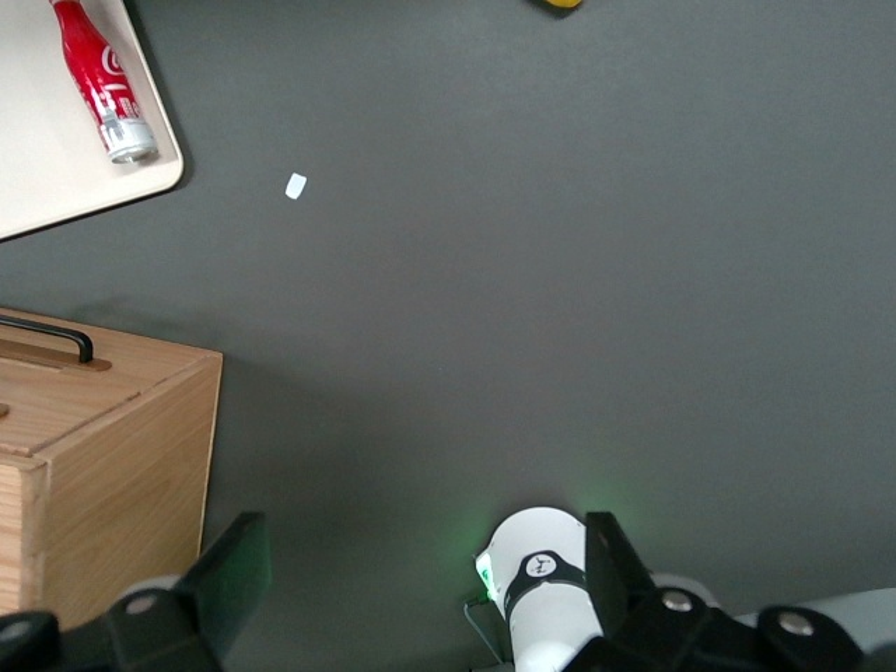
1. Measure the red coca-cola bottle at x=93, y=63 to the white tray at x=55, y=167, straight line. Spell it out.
fourteen centimetres
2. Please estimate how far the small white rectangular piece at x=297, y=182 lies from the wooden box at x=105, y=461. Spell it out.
thirty-seven centimetres
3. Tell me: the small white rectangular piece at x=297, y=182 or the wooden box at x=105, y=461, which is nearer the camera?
the wooden box
